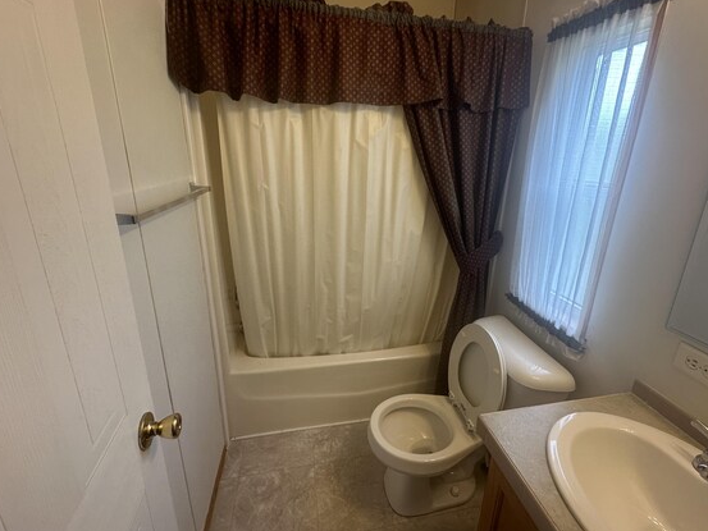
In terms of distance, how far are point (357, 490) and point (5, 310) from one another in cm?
169

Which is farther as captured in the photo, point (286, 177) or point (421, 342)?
point (421, 342)

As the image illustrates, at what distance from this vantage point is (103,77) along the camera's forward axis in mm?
780

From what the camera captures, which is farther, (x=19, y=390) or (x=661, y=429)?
(x=661, y=429)

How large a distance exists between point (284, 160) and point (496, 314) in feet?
4.41

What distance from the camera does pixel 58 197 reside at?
1.49 feet

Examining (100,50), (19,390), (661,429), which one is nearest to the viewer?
(19,390)

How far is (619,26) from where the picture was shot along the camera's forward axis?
3.26 ft

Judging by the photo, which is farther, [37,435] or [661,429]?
[661,429]

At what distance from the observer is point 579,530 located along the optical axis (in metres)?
0.67

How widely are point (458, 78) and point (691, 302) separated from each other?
3.86 feet

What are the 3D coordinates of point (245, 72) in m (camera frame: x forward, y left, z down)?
(1.32, 0.42, -0.76)

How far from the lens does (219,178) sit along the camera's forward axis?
167 centimetres

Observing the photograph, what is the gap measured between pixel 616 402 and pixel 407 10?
1.64 metres

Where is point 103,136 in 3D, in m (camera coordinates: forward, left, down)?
(0.76, 0.54, -0.28)

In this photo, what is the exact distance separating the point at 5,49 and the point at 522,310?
1695 mm

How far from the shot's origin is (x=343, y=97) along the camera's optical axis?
4.66 feet

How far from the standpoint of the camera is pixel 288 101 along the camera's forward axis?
1.44 m

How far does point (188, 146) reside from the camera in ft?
4.51

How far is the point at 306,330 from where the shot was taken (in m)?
1.90

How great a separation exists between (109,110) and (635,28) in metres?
1.46

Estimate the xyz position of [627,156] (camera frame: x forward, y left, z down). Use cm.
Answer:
(100, -86, -34)

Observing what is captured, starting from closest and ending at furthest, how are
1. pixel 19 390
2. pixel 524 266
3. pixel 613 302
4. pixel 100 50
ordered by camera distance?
pixel 19 390
pixel 100 50
pixel 613 302
pixel 524 266
